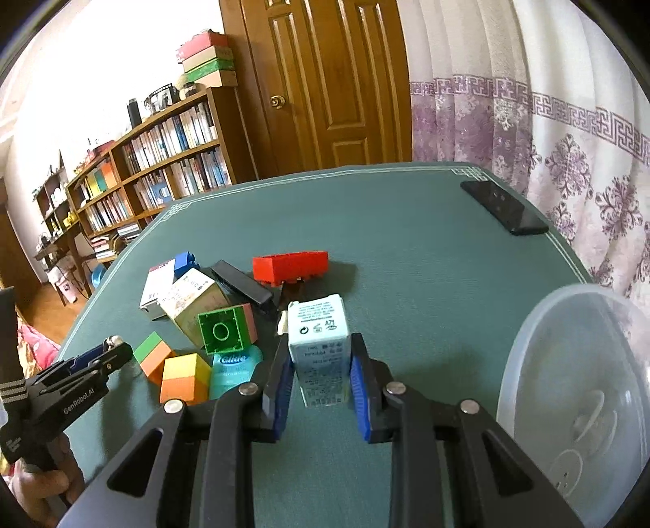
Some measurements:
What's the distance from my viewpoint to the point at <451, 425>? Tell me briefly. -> Roughly 6.2 centimeters from the viewpoint.
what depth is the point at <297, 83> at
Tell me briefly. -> About 92.8 centimeters from the camera.
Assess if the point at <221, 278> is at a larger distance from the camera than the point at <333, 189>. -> No
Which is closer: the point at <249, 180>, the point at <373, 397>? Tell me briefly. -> It's the point at <373, 397>.
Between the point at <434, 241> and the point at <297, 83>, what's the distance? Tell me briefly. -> Around 113.8 centimeters.
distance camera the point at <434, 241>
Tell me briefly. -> Approximately 26.2 centimeters.
